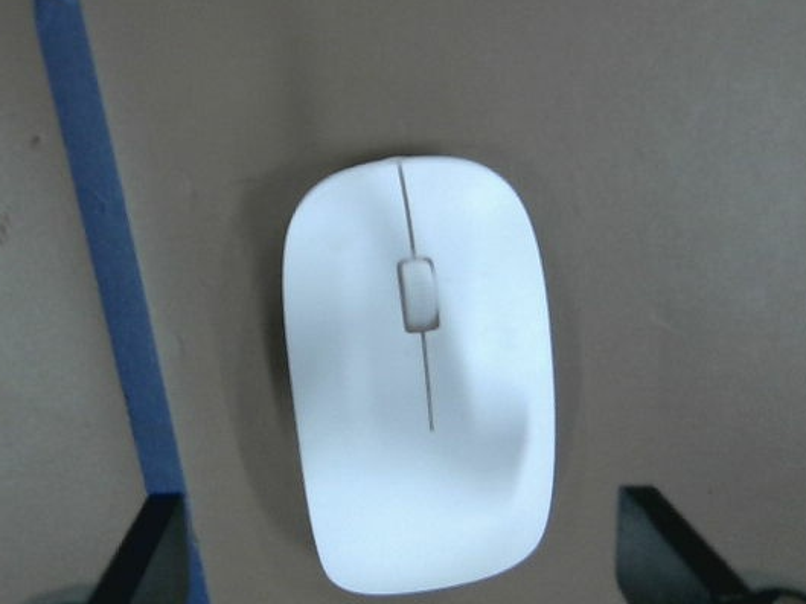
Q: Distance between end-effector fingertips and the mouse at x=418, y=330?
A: Approximately 4.4 cm.
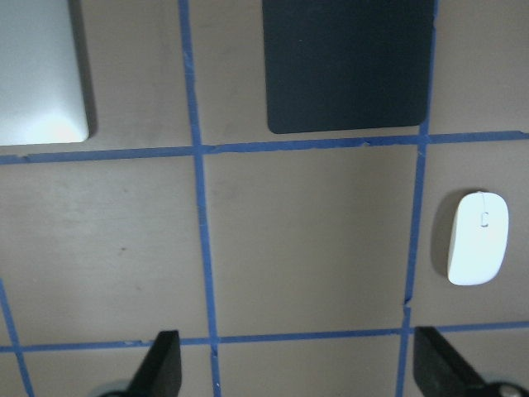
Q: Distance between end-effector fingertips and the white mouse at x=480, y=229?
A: Approximately 30.7 cm.
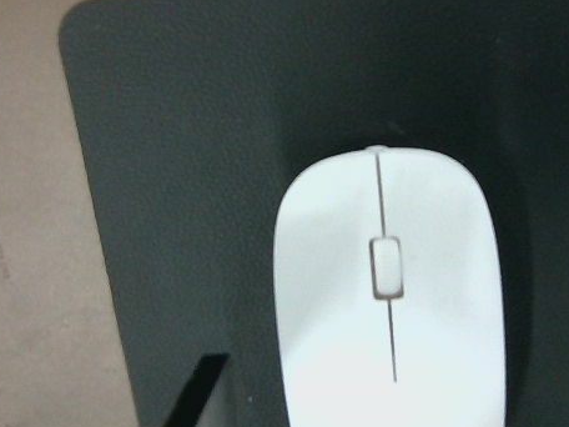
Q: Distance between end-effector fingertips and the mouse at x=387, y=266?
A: Approximately 3.8 cm.
